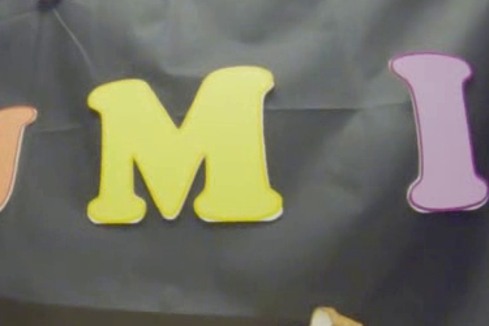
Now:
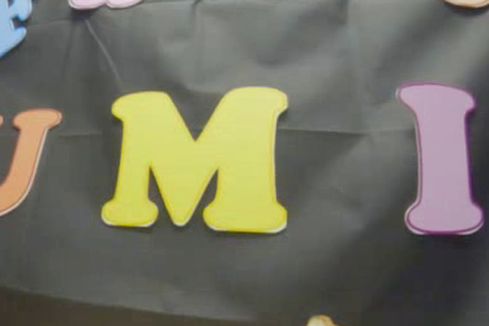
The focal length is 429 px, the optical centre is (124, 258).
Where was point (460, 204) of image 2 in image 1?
[464, 178]
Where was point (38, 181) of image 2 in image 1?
[19, 183]
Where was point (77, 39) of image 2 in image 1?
[46, 31]
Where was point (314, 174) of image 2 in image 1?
[308, 154]
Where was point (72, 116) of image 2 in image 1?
[48, 112]
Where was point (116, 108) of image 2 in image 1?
[93, 100]
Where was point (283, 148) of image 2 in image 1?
[272, 129]
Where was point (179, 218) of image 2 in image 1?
[169, 211]
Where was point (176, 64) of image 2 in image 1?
[152, 48]
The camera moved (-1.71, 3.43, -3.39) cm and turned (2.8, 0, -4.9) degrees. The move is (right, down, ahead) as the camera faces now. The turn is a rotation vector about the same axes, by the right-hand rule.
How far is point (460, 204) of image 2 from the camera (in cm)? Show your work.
Same point in image 1: (464, 178)
Lens distortion: too large to triangulate
Depth by eye ≈ 55.6 cm
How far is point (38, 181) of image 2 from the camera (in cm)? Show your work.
Same point in image 1: (19, 183)
Lens distortion: too large to triangulate
Depth by eye ≈ 91.2 cm
